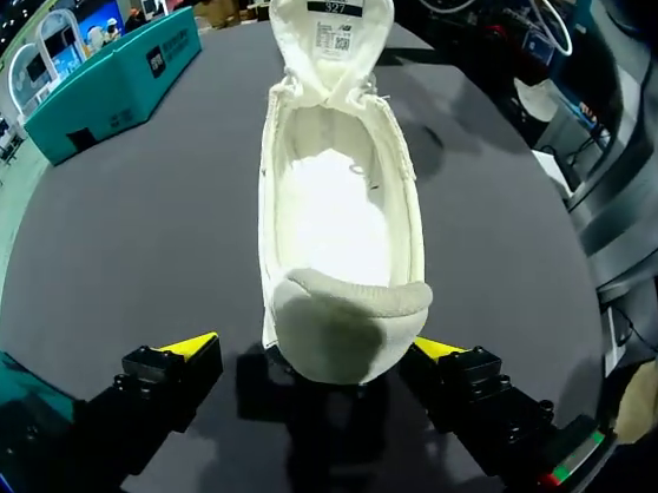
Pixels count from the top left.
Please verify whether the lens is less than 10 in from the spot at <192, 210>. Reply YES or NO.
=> YES
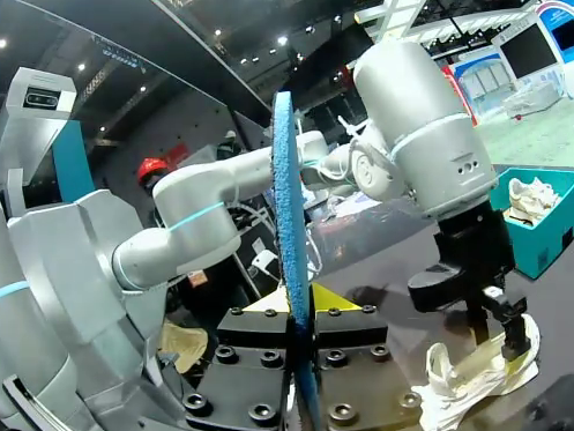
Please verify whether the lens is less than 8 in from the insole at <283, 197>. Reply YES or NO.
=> YES
